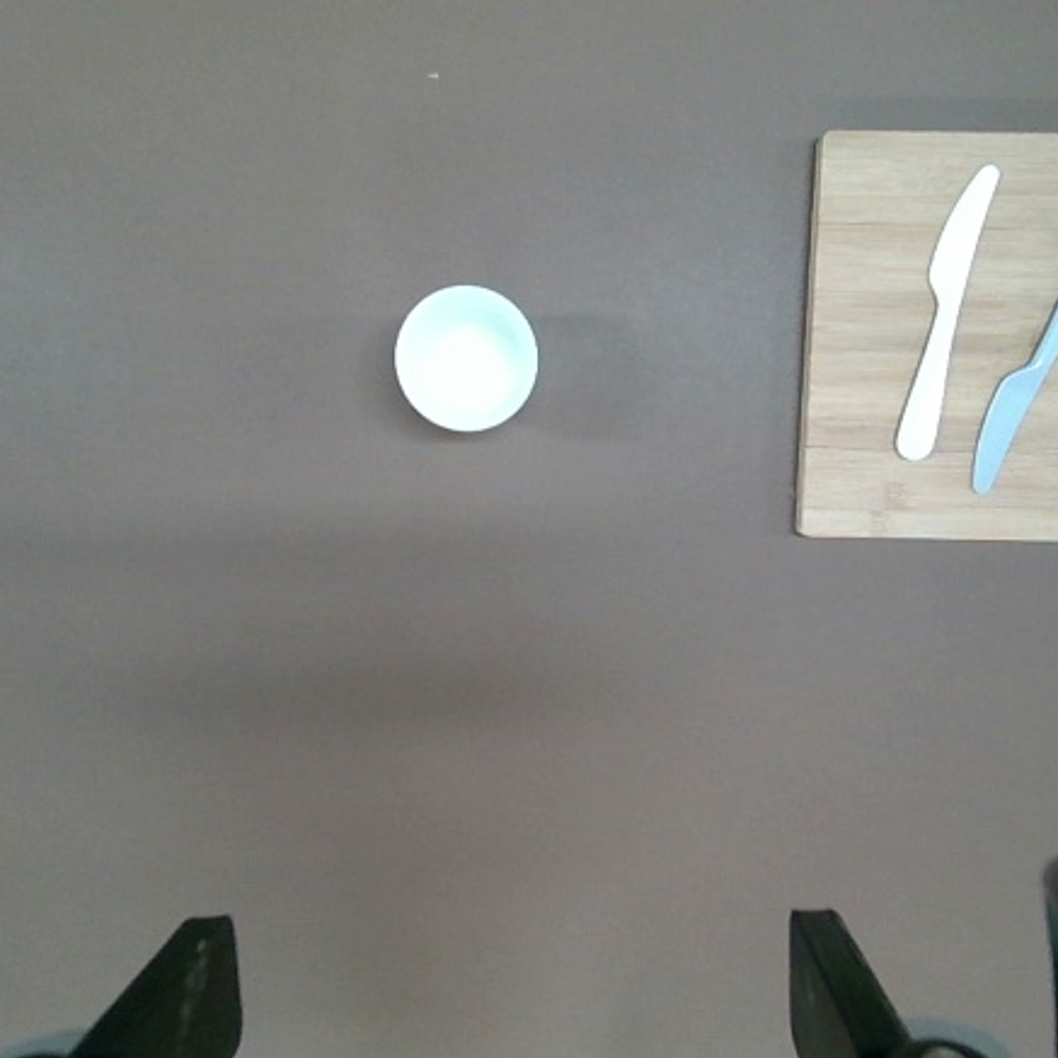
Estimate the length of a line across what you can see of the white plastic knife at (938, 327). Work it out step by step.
Physical size ≈ 16.9 cm
Endpoints: (906, 459), (976, 172)
Apparent size = √((976 − 906)² + (459 − 172)²) = 295 px
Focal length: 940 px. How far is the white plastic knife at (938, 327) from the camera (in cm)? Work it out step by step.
Distance = focal length × physical size / apparent size = 940 × 16.9 / 295 = 53.9 cm
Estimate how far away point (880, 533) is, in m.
0.58
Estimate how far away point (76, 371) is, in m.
0.58
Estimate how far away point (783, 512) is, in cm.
59.3
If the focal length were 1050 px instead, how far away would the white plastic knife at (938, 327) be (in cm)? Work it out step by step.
Distance = focal length × physical size / apparent size = 1050 × 16.9 / 295 = 60.2 cm
